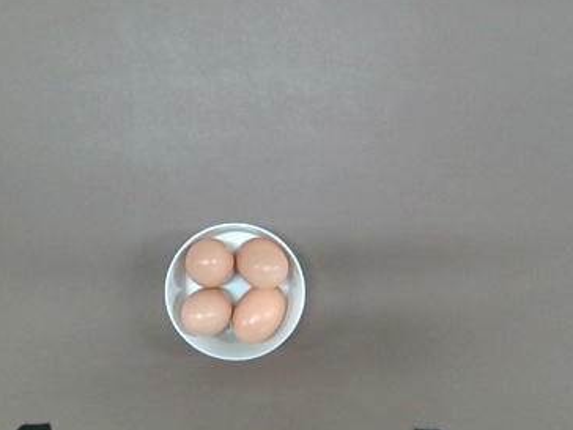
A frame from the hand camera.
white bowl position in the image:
[290, 311]
